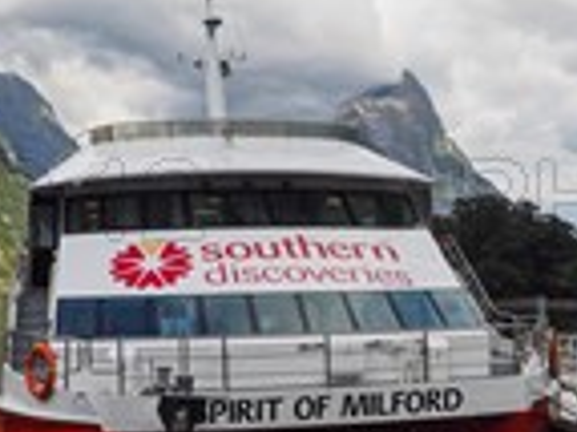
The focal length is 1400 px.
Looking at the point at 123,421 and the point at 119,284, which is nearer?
the point at 123,421

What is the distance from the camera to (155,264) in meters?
19.7

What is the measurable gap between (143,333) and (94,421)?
8.65 ft

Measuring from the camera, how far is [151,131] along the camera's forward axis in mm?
23413

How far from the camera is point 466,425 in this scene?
18.6 meters

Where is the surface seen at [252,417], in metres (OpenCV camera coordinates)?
(-0.45, 2.39, 16.70)

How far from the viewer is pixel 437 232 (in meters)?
24.6

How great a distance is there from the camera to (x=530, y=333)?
24.5m

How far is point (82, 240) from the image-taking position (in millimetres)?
20735

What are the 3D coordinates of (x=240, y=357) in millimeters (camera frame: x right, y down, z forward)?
(-636, 1802, 17958)

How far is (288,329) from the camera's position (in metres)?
19.2

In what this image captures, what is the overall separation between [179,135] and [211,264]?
422cm

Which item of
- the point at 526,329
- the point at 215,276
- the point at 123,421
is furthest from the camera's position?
the point at 526,329

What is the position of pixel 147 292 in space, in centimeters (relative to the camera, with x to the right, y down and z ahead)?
(-196, 106, 1930)

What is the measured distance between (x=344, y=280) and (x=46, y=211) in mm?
5662

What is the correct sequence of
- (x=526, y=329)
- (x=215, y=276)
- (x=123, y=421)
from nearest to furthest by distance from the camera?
(x=123, y=421)
(x=215, y=276)
(x=526, y=329)

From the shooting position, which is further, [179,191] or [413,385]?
[179,191]

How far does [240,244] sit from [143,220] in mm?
1649

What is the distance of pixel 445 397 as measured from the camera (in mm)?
17743

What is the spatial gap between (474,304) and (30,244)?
7349mm

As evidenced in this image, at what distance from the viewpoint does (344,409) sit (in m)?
17.1

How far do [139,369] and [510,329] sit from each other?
942 cm

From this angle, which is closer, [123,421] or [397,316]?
[123,421]
